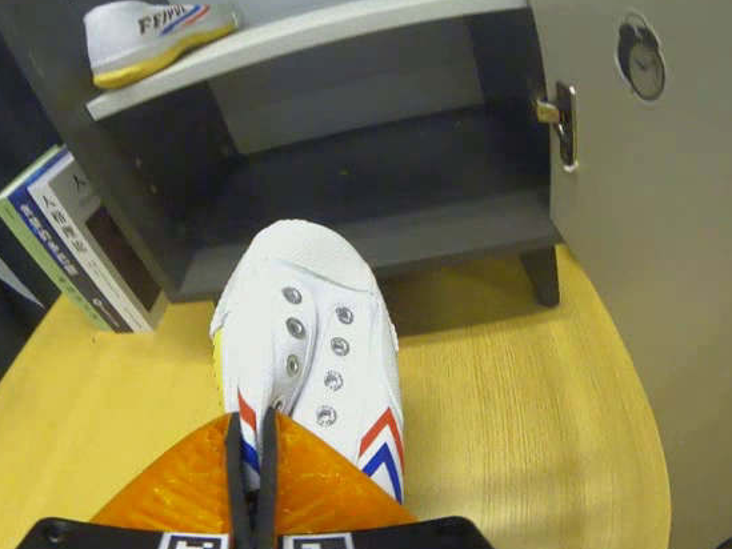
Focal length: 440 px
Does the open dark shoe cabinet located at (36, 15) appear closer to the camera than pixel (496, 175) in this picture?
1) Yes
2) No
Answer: 1) Yes
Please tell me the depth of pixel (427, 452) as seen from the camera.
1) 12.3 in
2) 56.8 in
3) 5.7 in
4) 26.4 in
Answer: 1) 12.3 in
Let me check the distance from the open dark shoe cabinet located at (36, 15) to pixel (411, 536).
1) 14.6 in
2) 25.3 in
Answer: 1) 14.6 in
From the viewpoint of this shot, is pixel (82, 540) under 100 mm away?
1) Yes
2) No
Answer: 1) Yes
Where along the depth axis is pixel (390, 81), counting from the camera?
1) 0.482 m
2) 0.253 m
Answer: 1) 0.482 m
